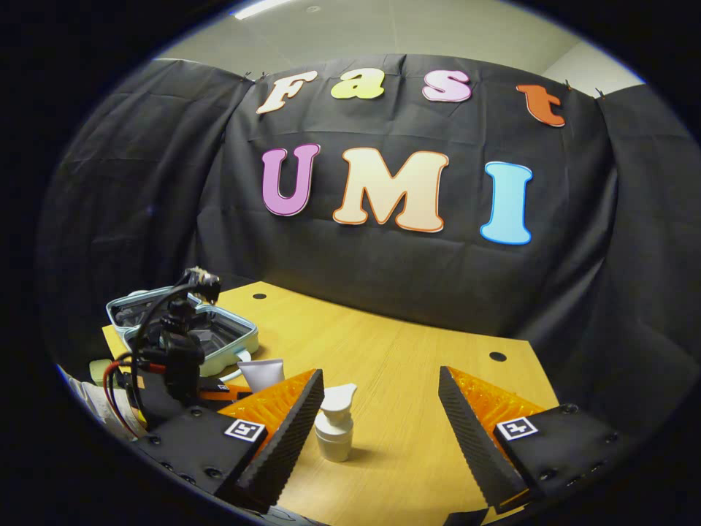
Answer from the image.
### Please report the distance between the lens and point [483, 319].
~64.6 cm

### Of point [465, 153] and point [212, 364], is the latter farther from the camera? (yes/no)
no

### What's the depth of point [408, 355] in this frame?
~54.2 cm

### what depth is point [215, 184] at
~95.3 cm

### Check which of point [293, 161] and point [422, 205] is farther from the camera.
point [293, 161]

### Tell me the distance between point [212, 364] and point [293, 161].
~79.1 cm

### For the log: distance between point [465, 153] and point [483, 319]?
~62.3 cm

